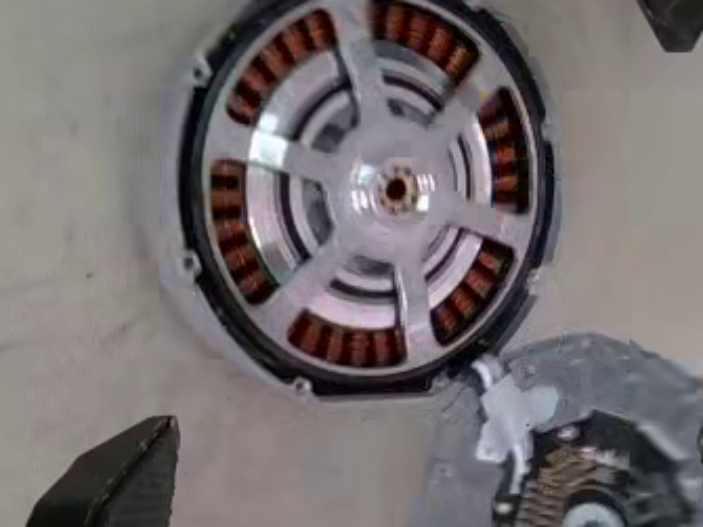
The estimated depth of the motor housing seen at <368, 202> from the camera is 0.181 m.
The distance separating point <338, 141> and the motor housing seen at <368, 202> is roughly 0.015 m.
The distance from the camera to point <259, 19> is 0.178 m.
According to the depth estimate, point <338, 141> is 0.182 m from the camera.
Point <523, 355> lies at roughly 0.155 m from the camera.
